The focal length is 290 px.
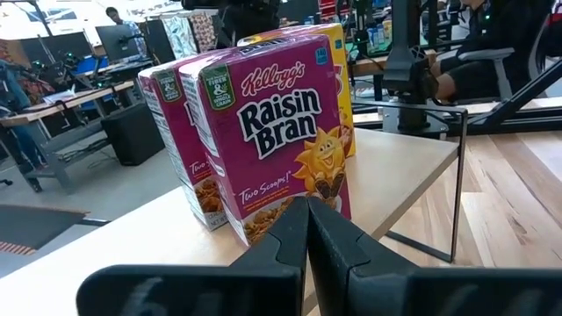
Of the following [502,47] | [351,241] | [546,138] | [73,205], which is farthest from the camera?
[73,205]

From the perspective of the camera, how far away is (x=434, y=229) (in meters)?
0.37

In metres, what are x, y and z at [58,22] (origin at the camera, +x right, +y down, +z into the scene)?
(-2.866, -1.763, 3.597)

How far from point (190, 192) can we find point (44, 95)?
3.67 m

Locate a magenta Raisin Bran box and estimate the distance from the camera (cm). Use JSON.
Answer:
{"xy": [273, 132], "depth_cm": 14.6}

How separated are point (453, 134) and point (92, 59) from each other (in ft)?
13.96

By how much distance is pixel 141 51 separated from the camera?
148.19 inches

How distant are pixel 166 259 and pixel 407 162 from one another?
0.692ft

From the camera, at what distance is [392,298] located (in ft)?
0.14

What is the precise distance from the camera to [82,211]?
236.2 centimetres

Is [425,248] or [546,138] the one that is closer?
[425,248]

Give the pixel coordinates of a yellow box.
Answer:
(342, 79)

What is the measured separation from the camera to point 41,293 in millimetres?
194

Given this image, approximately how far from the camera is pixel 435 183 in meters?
0.46

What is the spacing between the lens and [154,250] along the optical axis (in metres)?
0.21

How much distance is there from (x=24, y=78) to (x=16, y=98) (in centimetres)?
33.2

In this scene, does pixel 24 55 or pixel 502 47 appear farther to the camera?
pixel 24 55

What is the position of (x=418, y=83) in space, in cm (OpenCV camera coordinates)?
(26.7, -15.1, 55.7)

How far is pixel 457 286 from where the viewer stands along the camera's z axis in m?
0.04
